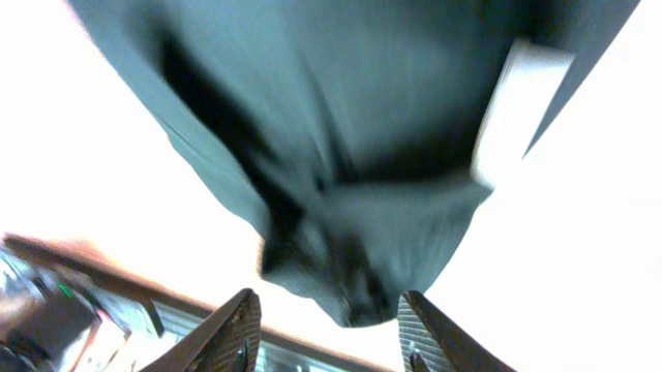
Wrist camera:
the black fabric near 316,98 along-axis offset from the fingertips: 0.095 metres
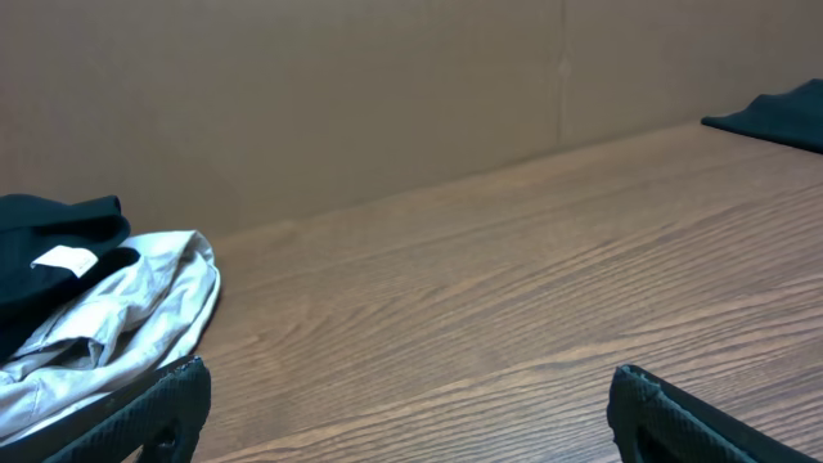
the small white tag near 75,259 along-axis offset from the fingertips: 0.213 metres
